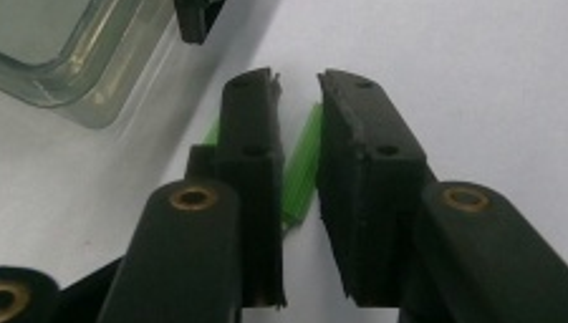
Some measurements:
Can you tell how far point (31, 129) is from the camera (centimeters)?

About 10.9 centimeters.

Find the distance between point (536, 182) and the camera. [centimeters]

About 12.1 centimeters.

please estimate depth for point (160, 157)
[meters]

About 0.111 meters.

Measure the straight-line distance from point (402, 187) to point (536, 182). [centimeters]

About 5.4 centimeters.

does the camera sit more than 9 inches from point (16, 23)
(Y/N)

N.

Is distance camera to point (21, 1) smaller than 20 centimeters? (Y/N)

Y.

